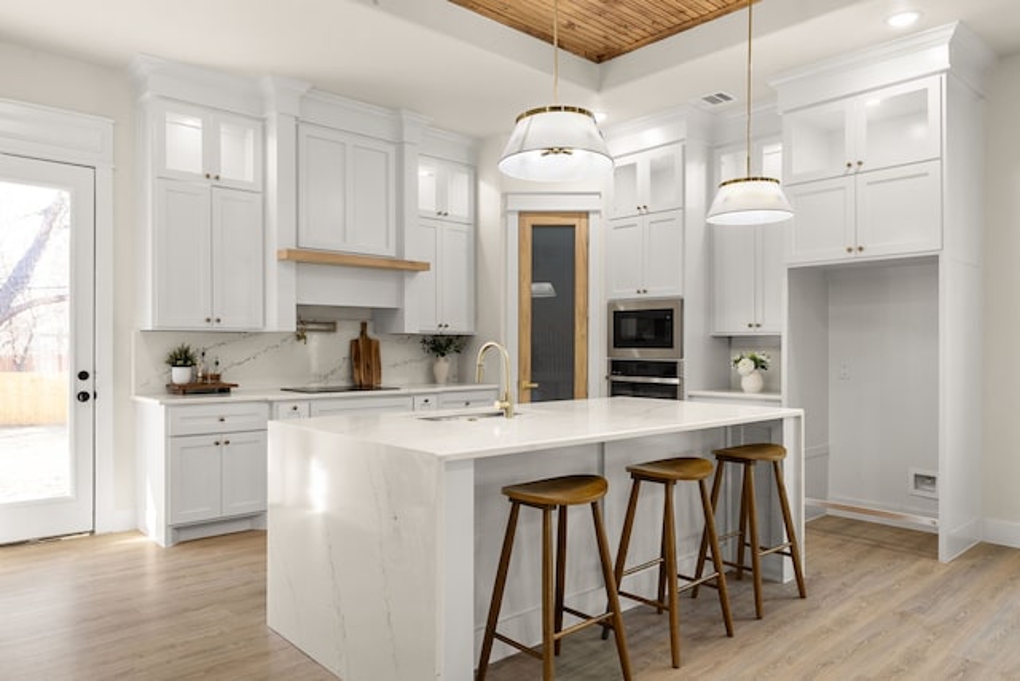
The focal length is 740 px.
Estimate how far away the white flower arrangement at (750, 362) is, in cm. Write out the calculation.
Edge pixels: (732, 366), (769, 357)
Physical size ≈ 27.5 cm
Size in pixels = √((769 - 732)² + (366 - 357)²) = 38 px
Distance from the camera = focal length · physical size / size in pixels = 740 · 27.5 / 38 = 535.5 cm
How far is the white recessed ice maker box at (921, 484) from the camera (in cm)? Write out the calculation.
Edge pixels: (923, 470), (923, 497)
Physical size ≈ 17.3 cm
Size in pixels = 497 - 470 = 27 px
Distance from the camera = focal length · physical size / size in pixels = 740 · 17.3 / 27 = 474.1 cm
